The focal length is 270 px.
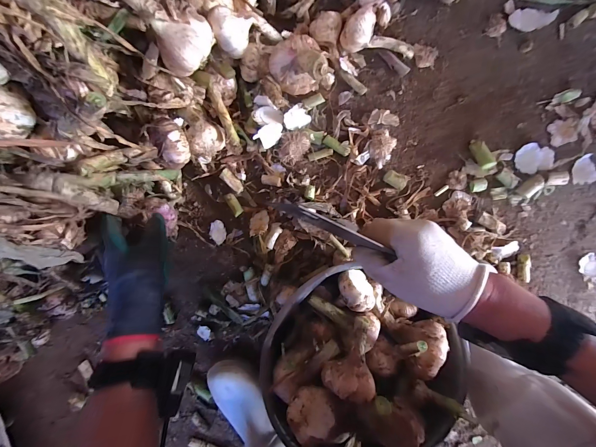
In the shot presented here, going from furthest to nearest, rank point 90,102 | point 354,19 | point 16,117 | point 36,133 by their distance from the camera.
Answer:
point 354,19, point 36,133, point 16,117, point 90,102

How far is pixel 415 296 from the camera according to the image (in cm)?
24.1

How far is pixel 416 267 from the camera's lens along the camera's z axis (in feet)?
0.75

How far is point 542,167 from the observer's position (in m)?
0.40

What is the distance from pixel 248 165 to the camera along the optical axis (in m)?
0.44

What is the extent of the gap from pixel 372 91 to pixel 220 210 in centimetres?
30.8

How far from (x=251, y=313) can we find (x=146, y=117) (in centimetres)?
34.0

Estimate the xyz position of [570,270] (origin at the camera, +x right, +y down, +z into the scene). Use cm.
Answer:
(44.5, 7.6, 43.5)

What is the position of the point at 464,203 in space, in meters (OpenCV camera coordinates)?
(0.260, -0.031, 0.418)

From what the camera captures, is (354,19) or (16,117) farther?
(354,19)

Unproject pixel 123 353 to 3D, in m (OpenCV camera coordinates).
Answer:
(-0.178, 0.133, 0.271)

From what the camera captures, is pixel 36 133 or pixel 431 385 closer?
pixel 36 133

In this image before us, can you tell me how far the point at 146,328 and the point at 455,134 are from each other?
49.5 centimetres

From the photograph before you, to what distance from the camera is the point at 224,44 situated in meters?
0.33

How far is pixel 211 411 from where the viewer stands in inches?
20.91

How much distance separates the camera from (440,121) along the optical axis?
410mm

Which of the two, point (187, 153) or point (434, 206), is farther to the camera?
point (434, 206)

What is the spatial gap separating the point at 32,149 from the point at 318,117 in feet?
1.14

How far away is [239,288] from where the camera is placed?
1.500 feet

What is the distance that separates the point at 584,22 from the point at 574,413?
0.50m

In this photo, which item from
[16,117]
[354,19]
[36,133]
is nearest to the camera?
[16,117]

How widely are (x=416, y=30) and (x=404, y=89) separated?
0.08 m

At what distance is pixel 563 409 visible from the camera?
0.857 feet
